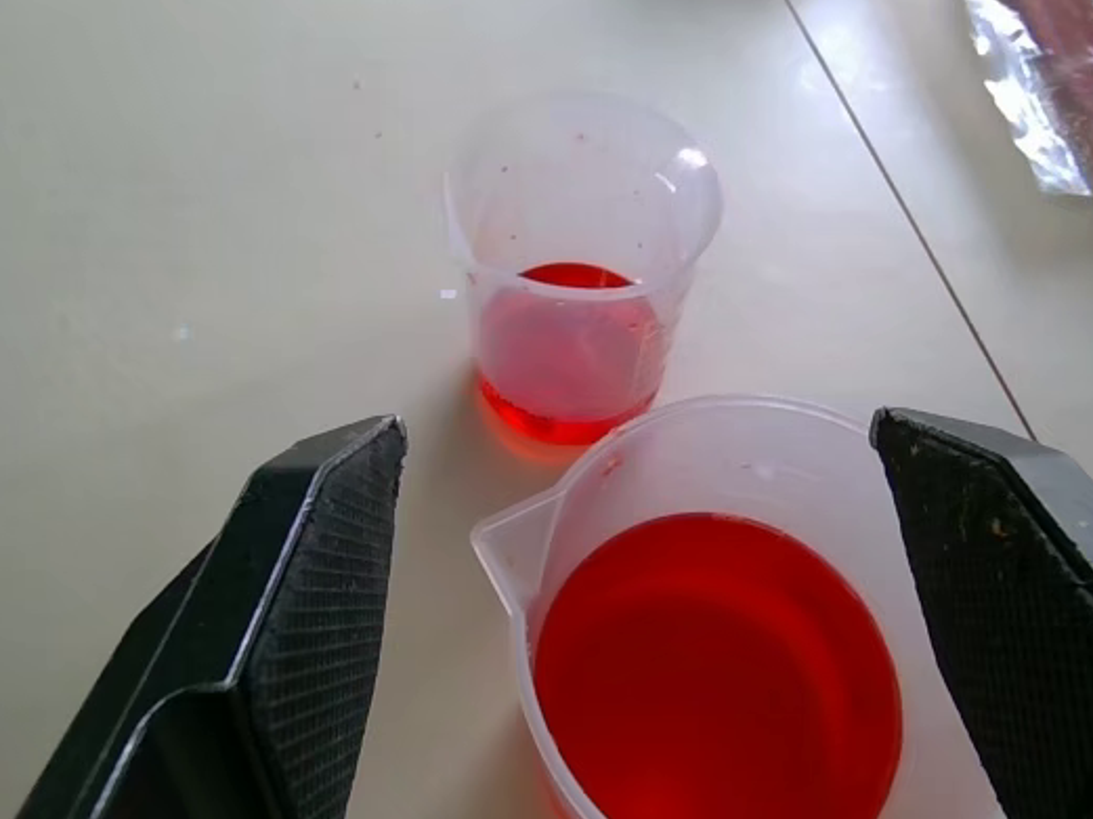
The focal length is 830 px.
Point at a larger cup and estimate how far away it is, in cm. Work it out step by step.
Position in the image: (580, 196)
Edge pixels: (503, 417), (618, 99)
Apparent size = sqrt((618 - 503)^2 + (417 - 99)^2) = 338 px
Physical size ≈ 10.7 cm
Distance = focal length * physical size / apparent size = 830 * 10.7 / 338 = 26.3 cm
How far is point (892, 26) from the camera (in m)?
0.420
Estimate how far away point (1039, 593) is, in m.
0.068
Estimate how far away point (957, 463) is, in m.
0.082
